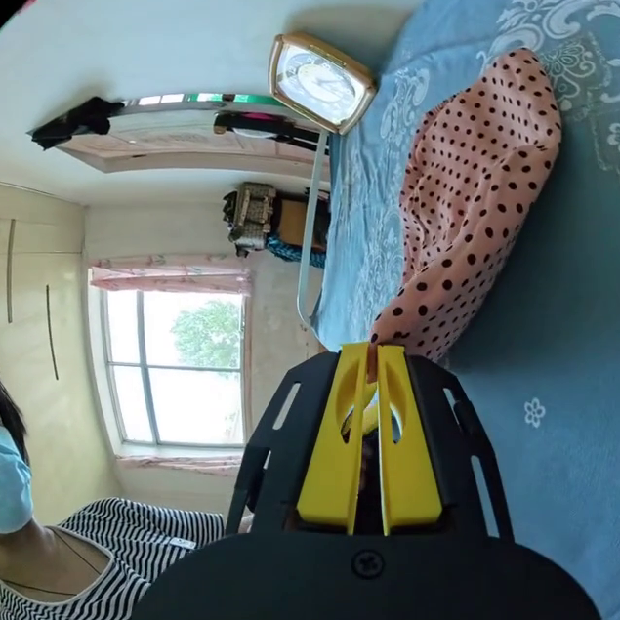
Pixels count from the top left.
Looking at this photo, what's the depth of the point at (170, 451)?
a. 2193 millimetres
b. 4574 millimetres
b
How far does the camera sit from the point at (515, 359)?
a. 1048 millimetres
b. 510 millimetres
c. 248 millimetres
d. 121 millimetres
c
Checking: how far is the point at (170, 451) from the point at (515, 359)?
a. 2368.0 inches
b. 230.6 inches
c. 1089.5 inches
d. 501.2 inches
b
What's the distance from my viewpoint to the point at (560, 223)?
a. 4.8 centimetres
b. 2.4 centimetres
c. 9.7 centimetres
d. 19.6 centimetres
d
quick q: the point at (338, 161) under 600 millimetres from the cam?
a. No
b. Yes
a
